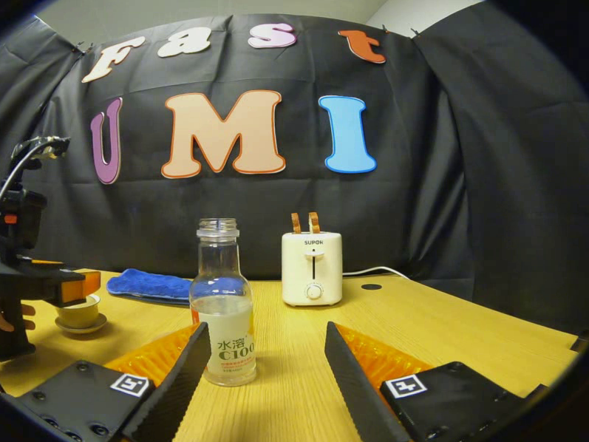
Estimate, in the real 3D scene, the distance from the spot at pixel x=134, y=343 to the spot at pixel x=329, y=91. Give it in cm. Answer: About 86.7 centimeters.
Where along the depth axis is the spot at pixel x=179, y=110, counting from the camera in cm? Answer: About 53.4 centimeters.
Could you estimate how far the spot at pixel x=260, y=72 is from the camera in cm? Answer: About 54.9 centimeters.
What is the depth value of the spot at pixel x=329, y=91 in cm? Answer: About 59.2 centimeters.
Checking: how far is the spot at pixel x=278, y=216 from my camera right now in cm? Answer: About 63.2 centimeters.
